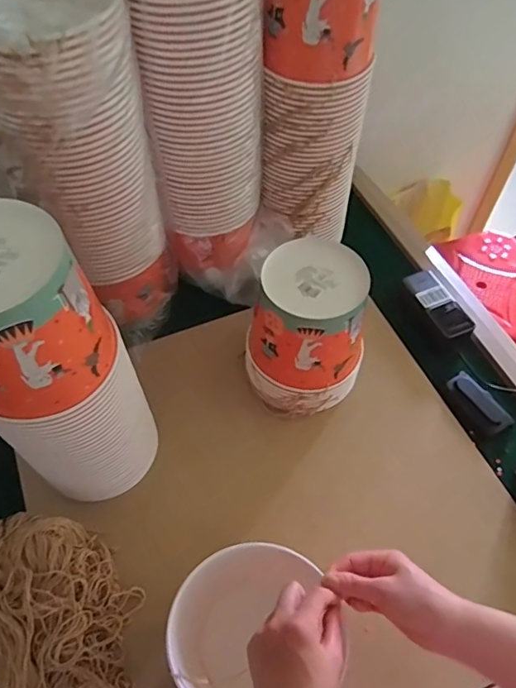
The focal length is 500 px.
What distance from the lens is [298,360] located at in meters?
0.64

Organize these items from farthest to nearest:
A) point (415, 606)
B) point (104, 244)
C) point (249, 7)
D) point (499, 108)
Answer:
point (499, 108), point (104, 244), point (249, 7), point (415, 606)

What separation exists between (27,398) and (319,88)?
0.52 meters

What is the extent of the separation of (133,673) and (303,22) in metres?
0.77

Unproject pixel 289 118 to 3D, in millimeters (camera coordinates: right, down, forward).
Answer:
(41, -295, 704)

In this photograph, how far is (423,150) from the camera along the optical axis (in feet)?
4.75

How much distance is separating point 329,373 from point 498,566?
12.77 inches

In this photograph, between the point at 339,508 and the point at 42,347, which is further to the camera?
the point at 339,508

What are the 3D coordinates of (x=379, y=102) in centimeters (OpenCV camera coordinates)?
(31.7, -62.3, 140.4)

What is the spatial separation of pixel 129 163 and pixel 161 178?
0.09m

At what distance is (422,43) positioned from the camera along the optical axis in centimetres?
132.1

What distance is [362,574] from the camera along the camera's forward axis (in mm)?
452

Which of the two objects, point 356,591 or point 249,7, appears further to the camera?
point 249,7

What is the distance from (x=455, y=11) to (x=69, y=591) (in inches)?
57.02

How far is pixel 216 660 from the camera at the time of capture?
0.52 metres

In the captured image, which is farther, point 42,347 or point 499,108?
point 499,108

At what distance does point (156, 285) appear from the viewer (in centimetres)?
77.0

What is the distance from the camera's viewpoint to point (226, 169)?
689 mm

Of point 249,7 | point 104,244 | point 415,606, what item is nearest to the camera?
point 415,606

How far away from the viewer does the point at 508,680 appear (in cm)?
37.9

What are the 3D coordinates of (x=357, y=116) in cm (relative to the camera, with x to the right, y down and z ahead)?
(13.8, -31.3, 74.5)

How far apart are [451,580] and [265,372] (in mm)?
365

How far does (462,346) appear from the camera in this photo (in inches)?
30.70
